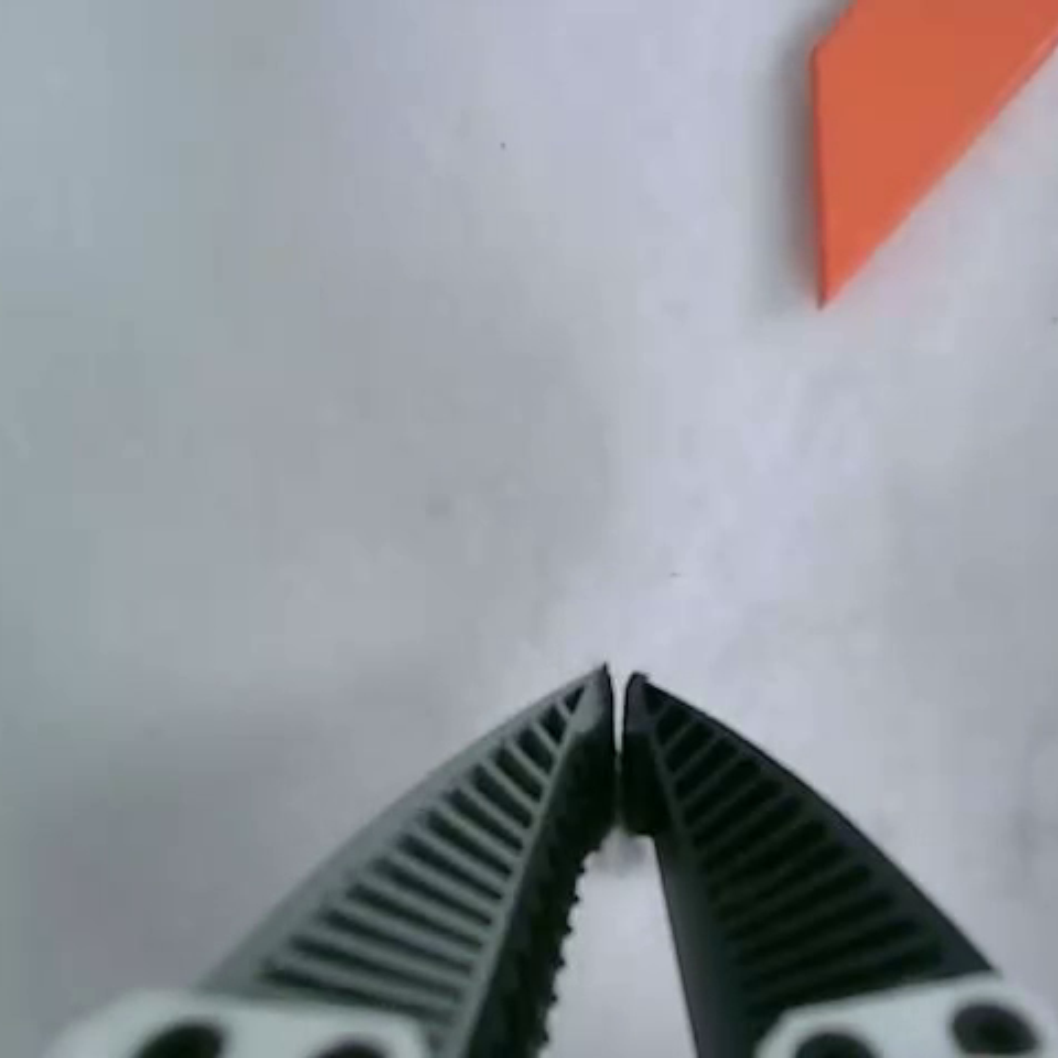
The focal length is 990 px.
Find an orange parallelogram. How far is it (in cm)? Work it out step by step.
Position in the image: (926, 113)
Edges: (816, 39), (954, 162)
Span in the image = sqrt((954 - 816)**2 + (162 - 39)**2) = 185 px
Real span ~ 2.5 cm
Depth = focal length * real span / span in the image = 990 * 2.5 / 185 = 13.4 cm
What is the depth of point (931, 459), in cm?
14.8
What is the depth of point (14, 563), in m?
0.157
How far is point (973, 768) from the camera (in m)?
0.150
